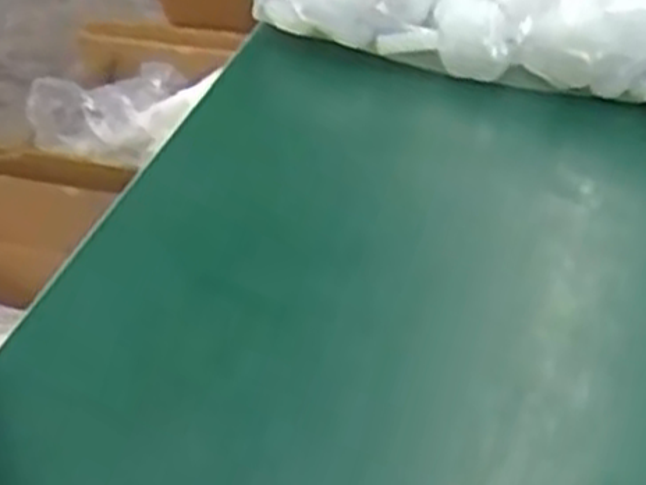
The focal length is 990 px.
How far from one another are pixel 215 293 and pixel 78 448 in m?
0.085

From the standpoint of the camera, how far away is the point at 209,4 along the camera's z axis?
1098mm

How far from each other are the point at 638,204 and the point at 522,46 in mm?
110

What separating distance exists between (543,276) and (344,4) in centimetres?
18.8

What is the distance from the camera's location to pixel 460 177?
0.475 m

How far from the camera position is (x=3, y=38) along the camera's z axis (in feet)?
6.179

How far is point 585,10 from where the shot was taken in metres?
0.488

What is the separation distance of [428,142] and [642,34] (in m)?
0.117

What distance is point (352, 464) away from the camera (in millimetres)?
354

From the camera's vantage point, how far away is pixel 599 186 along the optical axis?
45.6 cm

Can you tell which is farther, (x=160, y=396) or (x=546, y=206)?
(x=546, y=206)

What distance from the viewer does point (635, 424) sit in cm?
34.8

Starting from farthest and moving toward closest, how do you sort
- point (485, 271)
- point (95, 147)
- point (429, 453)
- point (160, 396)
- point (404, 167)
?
point (95, 147), point (404, 167), point (485, 271), point (160, 396), point (429, 453)

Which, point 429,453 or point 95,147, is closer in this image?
point 429,453

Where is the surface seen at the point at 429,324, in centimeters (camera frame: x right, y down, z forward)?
(4.4, 3.3, 40.4)

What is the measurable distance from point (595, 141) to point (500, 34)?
0.247ft

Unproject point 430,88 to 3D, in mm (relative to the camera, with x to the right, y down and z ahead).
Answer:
(57, -82, 525)

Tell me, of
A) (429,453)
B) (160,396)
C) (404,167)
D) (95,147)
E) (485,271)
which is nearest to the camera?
(429,453)

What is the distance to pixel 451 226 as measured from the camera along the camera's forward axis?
0.450 m

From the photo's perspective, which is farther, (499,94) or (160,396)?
(499,94)

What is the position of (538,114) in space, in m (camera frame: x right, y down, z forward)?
(0.110, -0.066, 0.502)

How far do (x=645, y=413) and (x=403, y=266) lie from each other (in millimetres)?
127

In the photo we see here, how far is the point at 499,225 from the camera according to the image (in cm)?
44.9
